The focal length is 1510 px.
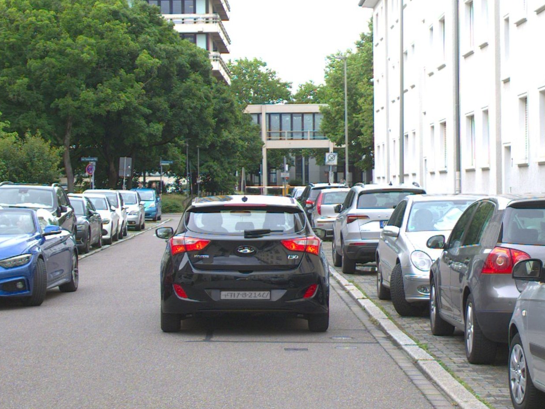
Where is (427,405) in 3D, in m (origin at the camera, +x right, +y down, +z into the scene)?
(1.10, 1.43, 10.80)

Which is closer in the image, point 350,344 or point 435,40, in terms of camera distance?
point 350,344

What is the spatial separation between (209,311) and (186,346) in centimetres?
66

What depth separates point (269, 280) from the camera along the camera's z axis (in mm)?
15106

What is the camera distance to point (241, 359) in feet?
44.6

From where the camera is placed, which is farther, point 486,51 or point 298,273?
point 486,51

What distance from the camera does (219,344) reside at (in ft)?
48.7

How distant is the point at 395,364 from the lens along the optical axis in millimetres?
13272

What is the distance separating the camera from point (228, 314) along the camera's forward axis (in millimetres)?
15141

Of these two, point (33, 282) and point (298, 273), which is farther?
point (33, 282)

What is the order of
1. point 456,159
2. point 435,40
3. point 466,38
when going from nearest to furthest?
point 466,38, point 456,159, point 435,40

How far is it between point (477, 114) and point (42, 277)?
23536mm

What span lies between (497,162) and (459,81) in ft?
19.3

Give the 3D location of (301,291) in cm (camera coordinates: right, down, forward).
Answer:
(29, 86, 1510)

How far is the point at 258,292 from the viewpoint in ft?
49.5

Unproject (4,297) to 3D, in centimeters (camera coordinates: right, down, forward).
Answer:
(-354, 122, 2005)

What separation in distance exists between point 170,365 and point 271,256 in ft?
7.66

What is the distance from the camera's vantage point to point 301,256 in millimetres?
15138

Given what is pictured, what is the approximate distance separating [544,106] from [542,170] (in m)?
1.36

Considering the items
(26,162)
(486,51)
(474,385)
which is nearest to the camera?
(474,385)

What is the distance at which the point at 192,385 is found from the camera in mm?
11753

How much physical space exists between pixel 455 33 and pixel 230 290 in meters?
32.1

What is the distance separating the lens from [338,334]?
15721mm
